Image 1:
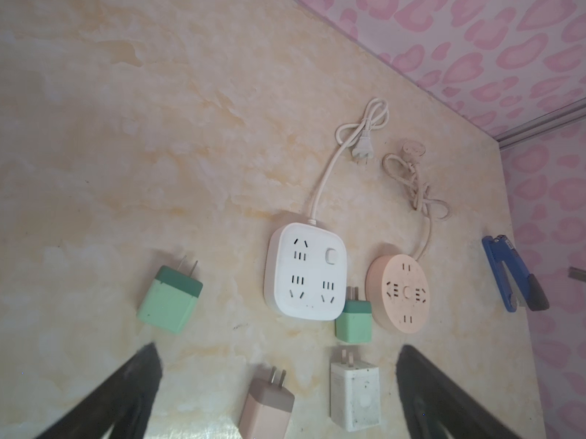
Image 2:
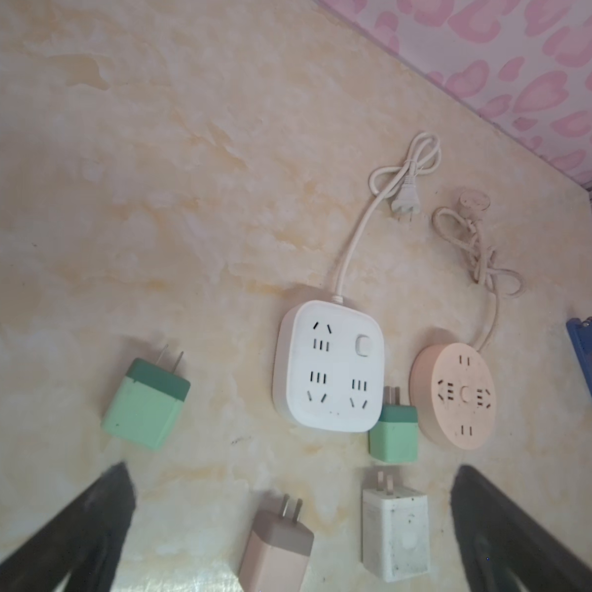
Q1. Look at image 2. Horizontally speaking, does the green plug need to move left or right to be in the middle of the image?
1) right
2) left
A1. 1) right

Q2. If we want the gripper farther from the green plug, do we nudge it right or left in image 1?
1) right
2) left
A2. 1) right

